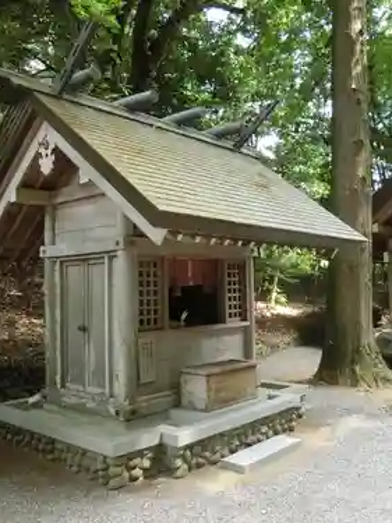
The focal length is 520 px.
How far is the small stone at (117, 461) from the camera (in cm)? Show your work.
Opposite edges: (106, 461), (126, 459)
Physical size ≈ 19.6 cm
Size in pixels = sqrt((126 - 106)^2 + (461 - 459)^2) = 20 px
Depth = focal length * physical size / size in pixels = 520 * 19.6 / 20 = 509.6 cm
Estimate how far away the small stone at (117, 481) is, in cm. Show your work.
Opposite edges: (106, 486), (129, 477)
Physical size ≈ 23.5 cm
Size in pixels = sqrt((129 - 106)^2 + (486 - 477)^2) = 25 px
Depth = focal length * physical size / size in pixels = 520 * 23.5 / 25 = 488.8 cm
